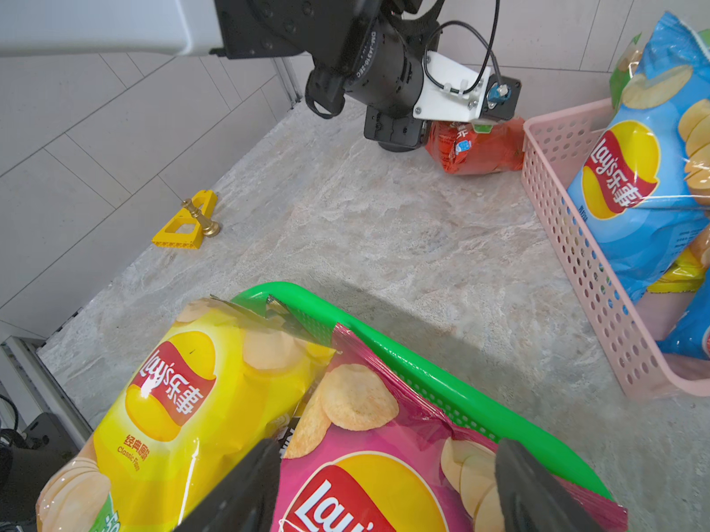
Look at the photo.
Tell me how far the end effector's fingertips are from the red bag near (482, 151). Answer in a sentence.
The red bag near (482, 151) lies roughly 0.407 metres from the fingertips.
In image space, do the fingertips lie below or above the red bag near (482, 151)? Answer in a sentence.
In the picture, the fingertips are below the red bag near (482, 151).
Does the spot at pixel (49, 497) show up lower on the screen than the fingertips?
Yes.
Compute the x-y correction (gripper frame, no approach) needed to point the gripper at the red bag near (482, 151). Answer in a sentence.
The sideways and vertical offset from the gripper's axis to the red bag near (482, 151) is 0.127 metres to the right and 0.054 metres up.
